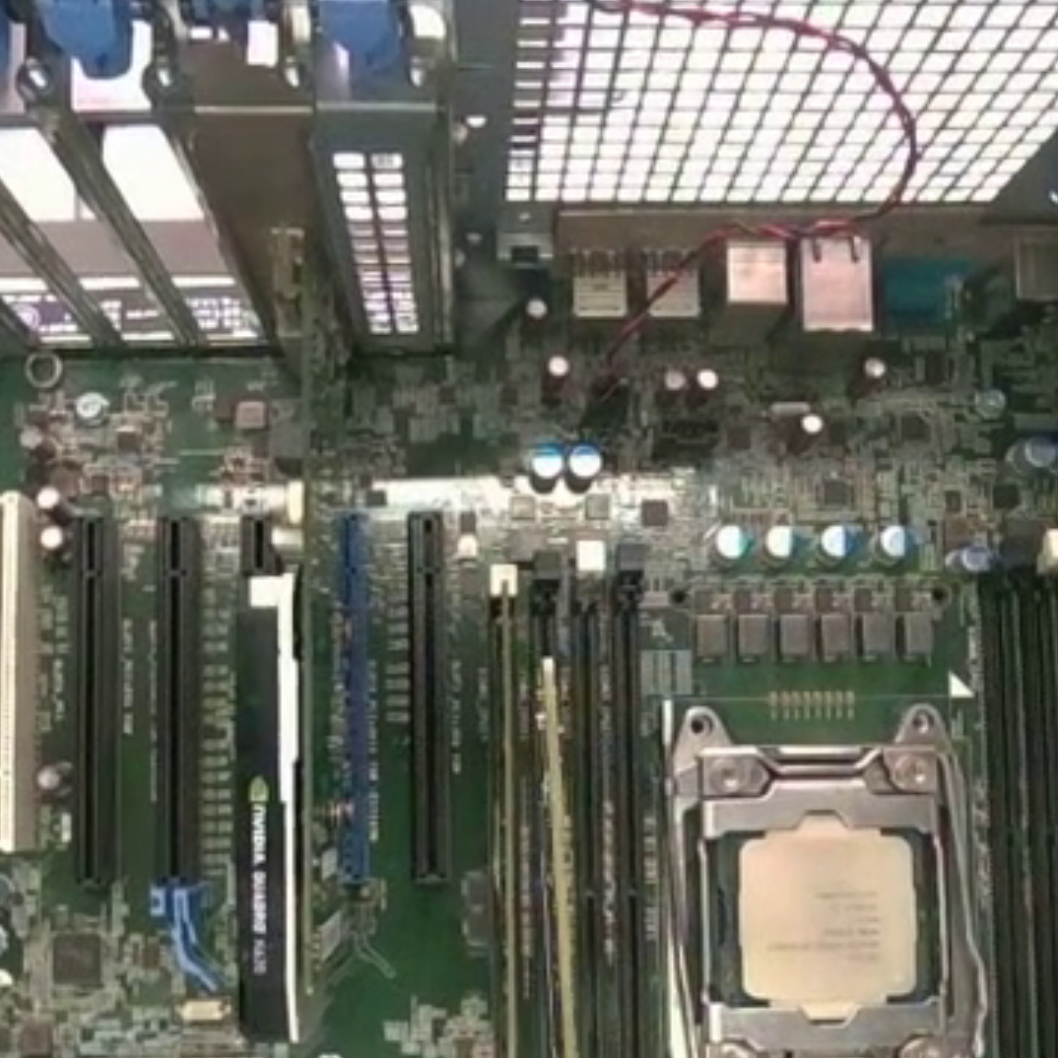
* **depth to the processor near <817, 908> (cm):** 28.3
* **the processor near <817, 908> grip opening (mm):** 43
